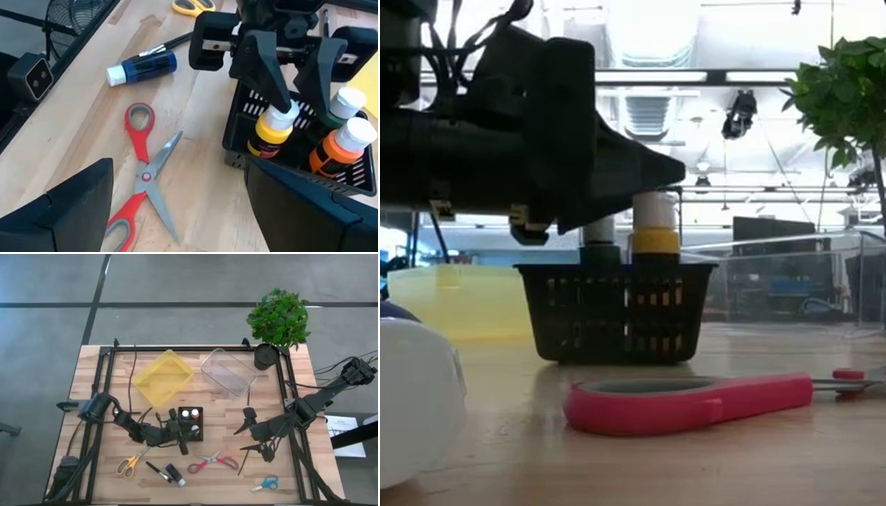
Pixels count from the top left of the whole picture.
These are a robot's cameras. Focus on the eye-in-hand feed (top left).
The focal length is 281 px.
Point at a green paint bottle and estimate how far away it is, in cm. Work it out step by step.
Pixel: (340, 108)
Endpoints: (309, 143), (358, 90)
Size in the image = √((358 - 309)² + (143 - 90)²) = 72 px
Real size ≈ 7.3 cm
Distance = focal length · real size / size in the image = 281 · 7.3 / 72 = 28.5 cm
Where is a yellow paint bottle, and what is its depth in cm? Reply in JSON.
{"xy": [270, 131], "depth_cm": 27.1}
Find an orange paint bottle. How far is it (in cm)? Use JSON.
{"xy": [334, 147], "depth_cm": 26.7}
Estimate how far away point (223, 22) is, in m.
0.258
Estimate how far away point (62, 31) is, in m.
1.247
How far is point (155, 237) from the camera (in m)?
0.282
